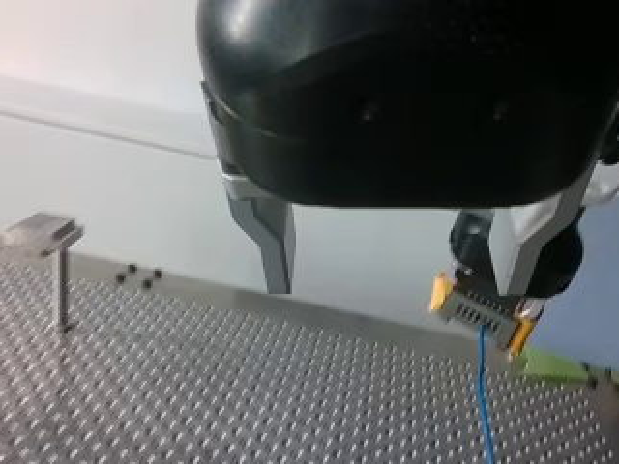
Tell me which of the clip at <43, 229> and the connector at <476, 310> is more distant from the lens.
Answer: It would be the clip.
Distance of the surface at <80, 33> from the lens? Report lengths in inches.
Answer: The camera is 48.2 in from the surface at <80, 33>.
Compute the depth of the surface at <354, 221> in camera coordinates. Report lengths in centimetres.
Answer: Roughly 109.7 cm.
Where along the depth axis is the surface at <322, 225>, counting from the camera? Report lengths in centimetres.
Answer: 111.1 cm or so.
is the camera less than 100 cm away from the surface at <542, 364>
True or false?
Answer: True.
